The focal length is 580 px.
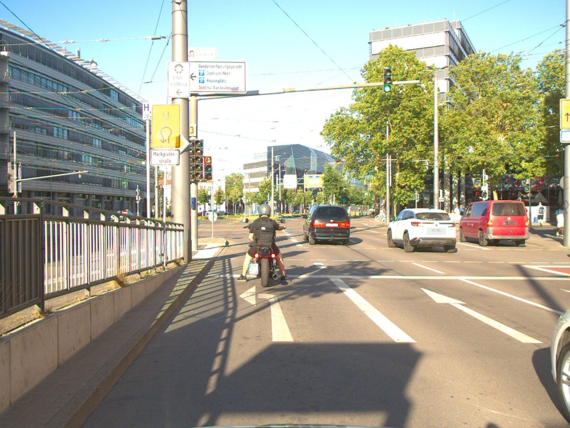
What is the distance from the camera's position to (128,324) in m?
6.85

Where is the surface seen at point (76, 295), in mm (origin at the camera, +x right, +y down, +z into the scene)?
(-2352, 871, 6426)

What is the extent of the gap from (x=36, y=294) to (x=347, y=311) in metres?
4.98

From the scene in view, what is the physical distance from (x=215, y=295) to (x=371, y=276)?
4551mm

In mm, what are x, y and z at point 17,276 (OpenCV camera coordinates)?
(-2083, 463, 4432)

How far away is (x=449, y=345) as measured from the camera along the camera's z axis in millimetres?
6641

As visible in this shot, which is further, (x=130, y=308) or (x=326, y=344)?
(x=130, y=308)

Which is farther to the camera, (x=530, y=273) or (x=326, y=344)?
(x=530, y=273)

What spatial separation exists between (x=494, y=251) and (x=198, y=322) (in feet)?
56.0

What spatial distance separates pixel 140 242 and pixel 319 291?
3534 mm

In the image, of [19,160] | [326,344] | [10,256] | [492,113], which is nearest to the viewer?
[10,256]

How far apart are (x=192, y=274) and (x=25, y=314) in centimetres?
752

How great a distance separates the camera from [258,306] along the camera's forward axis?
9.06 metres

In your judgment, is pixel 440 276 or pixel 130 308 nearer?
pixel 130 308

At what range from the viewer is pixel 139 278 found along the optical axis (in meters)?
8.92

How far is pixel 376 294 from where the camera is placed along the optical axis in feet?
34.0

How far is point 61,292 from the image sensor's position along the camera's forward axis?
17.7ft

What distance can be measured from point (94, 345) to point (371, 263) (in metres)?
11.6

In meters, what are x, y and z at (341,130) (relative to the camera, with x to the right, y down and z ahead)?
(6.97, -9.83, 71.26)

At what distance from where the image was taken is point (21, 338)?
13.5ft

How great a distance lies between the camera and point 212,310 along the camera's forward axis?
8.64 metres

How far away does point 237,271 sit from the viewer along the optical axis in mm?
13891

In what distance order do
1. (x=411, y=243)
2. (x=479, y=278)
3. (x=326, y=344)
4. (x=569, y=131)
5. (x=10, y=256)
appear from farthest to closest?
(x=569, y=131)
(x=411, y=243)
(x=479, y=278)
(x=326, y=344)
(x=10, y=256)
